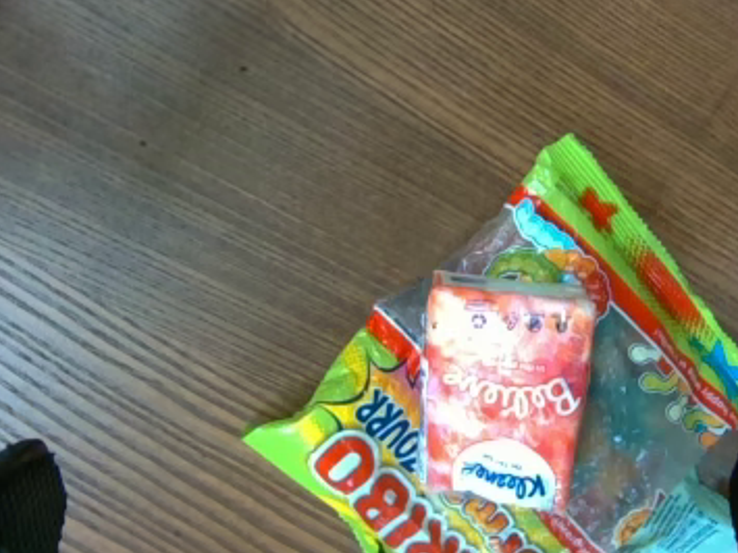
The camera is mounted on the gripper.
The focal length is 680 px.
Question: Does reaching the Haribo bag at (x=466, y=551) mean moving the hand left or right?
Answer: It's right for the Haribo bag at (x=466, y=551).

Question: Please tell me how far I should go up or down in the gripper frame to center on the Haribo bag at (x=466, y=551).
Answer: It's 14.5 cm down in the gripper's frame.

